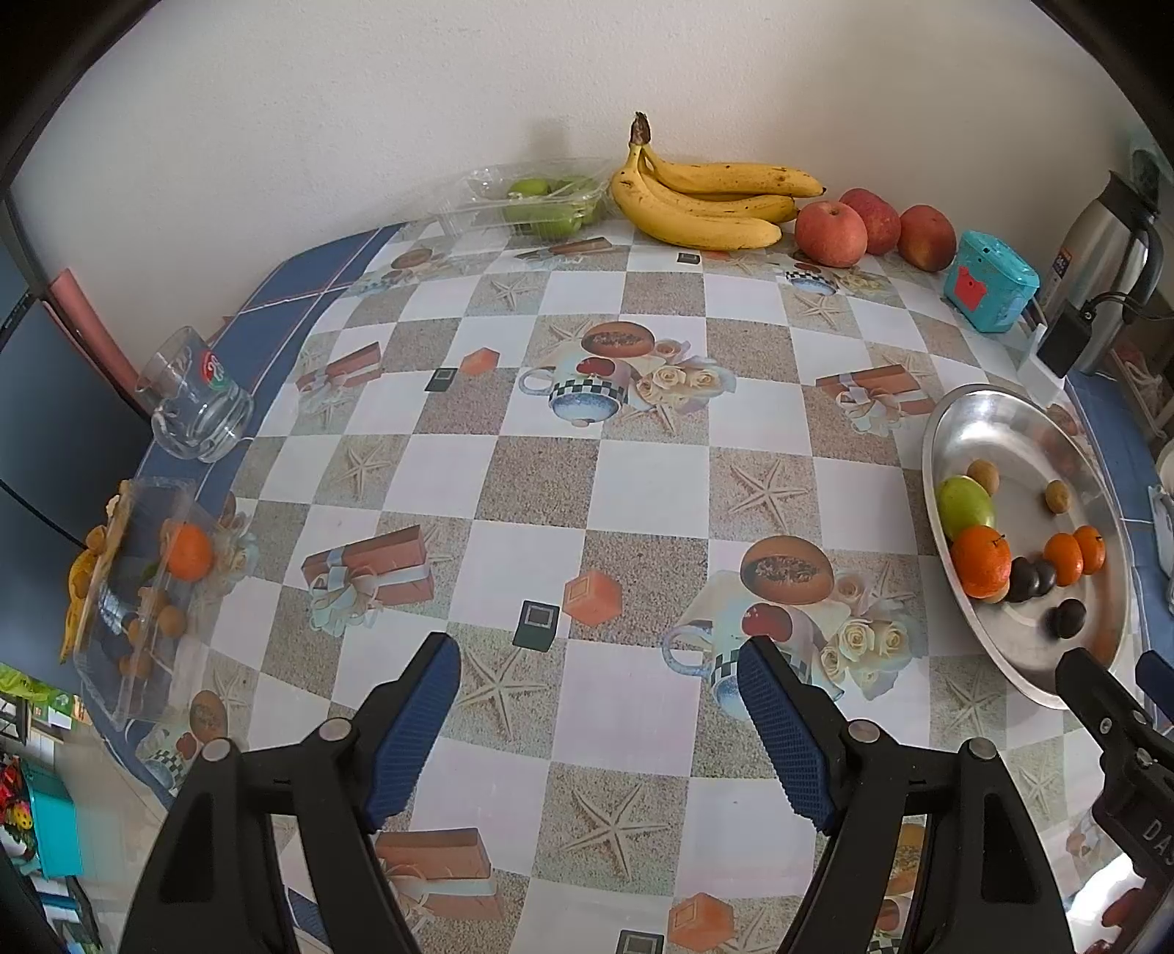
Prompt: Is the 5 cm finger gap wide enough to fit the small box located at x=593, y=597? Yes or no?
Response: Yes.

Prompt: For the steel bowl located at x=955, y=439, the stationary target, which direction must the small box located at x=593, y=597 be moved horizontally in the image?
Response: Right.

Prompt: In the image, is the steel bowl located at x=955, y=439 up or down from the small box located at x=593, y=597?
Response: Up.

